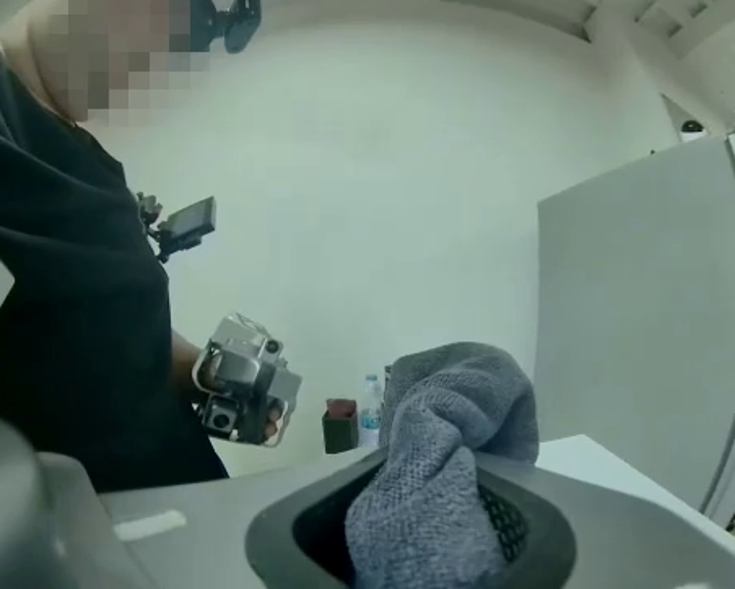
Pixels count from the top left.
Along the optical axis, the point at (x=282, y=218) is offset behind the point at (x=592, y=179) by 16.8 in.
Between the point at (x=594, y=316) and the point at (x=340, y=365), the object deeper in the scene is the point at (x=340, y=365).
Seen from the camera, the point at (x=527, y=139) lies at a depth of 28.3 in.
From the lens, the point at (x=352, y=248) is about 30.6 in away.
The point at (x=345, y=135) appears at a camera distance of 31.8 in.
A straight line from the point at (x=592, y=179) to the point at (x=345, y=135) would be 29.8 in long.
